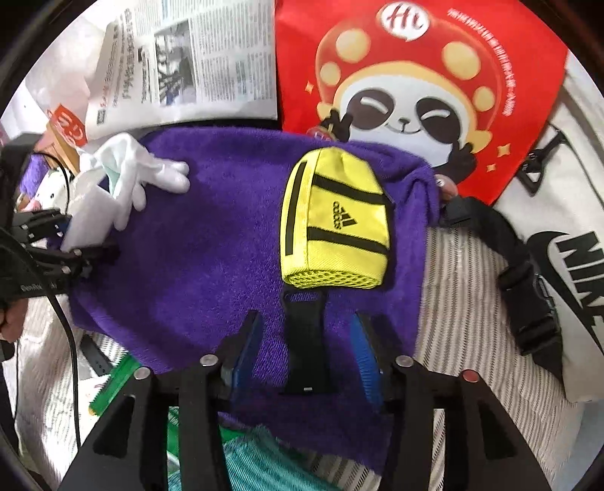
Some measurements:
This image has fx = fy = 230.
- the spot at (411, 173) / the spot at (380, 352) distance (centimetres): 14.1
- estimated depth of the spot at (161, 318) (centimetres): 13.9
- dist the spot at (386, 392) to the spot at (161, 318) (centimetres): 15.1
- camera-to-spot at (444, 225) distance (centimetres): 18.1
